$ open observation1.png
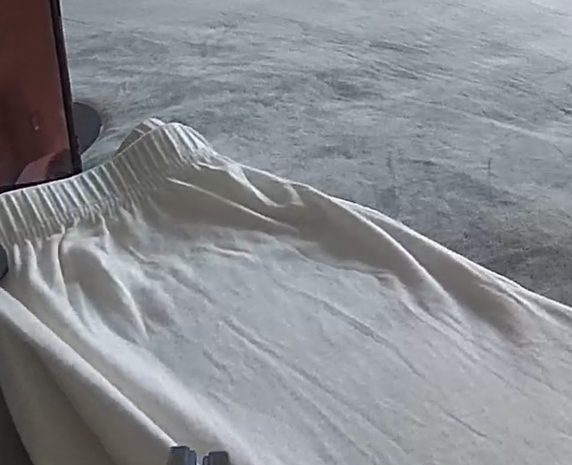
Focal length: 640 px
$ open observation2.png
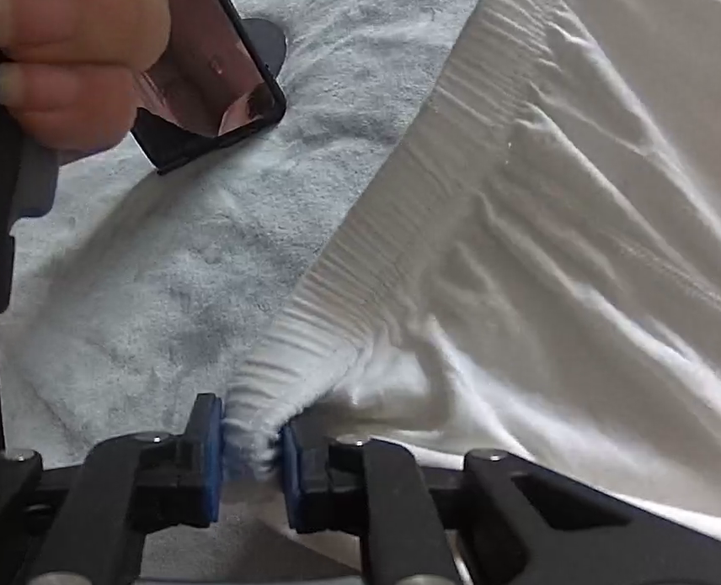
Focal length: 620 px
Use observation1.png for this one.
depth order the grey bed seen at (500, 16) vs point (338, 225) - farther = the grey bed seen at (500, 16)
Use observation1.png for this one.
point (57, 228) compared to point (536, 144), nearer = point (57, 228)
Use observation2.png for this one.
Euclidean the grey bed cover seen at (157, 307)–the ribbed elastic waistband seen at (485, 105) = 145 mm
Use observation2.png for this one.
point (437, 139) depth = 186 mm
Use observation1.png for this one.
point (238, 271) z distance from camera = 239 mm
